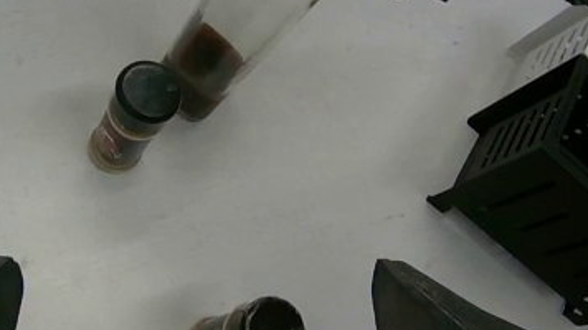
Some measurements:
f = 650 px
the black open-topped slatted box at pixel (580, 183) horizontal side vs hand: Right.
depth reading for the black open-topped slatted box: 46 cm.
